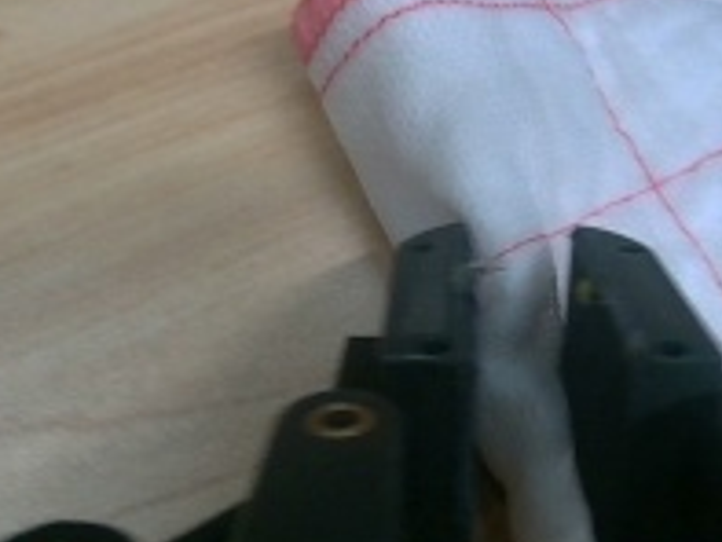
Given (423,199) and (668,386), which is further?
(423,199)

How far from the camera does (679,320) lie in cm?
7.7

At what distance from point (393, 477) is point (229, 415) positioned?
47mm

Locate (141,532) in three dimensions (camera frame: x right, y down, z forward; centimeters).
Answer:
(-2.6, 3.2, 9.9)

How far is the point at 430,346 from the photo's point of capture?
7.5 cm

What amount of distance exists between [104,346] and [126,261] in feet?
0.041

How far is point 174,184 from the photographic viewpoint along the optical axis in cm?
12.0

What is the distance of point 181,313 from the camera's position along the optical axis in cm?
11.2

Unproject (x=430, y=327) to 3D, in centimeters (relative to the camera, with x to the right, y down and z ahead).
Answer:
(0.7, 0.5, 7.7)

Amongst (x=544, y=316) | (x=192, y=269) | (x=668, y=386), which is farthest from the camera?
(x=192, y=269)

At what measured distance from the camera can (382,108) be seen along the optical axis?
97 mm

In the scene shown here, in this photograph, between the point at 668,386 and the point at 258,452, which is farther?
the point at 258,452

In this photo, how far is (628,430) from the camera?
0.071 meters

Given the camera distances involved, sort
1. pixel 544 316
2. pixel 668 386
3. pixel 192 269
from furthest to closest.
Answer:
pixel 192 269
pixel 544 316
pixel 668 386

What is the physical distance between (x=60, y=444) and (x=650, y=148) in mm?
87

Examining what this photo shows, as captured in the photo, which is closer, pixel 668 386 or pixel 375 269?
pixel 668 386

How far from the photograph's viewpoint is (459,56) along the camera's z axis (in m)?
0.096

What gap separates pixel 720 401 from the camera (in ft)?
0.226

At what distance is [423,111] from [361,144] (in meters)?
0.011

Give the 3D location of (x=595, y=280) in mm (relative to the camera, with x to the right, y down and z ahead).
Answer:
(25, 1, 84)

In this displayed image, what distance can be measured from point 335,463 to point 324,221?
0.192ft

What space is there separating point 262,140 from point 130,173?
0.065 feet

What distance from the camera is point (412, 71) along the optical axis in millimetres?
95
